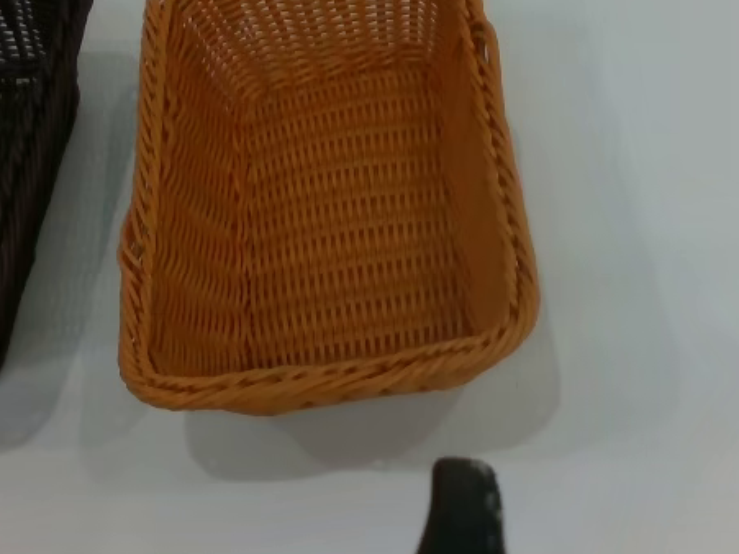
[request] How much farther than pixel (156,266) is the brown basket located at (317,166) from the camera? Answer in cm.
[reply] 10.5
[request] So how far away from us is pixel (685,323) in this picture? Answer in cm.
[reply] 52.1
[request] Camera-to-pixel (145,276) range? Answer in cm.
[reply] 49.3
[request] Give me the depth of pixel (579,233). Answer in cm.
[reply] 55.7
